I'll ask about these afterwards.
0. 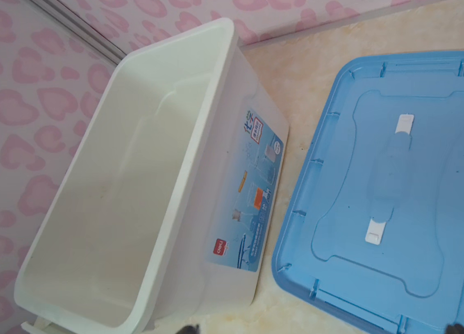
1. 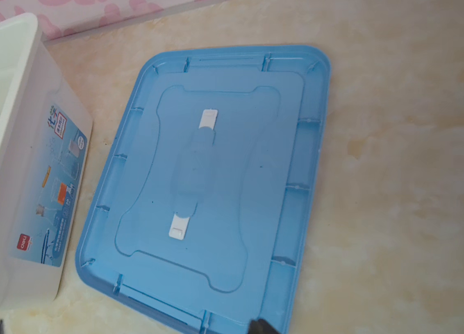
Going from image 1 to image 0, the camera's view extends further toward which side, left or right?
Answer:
Left
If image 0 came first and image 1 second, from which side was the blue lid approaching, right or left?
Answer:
Right
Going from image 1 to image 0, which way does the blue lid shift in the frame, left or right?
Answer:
Right
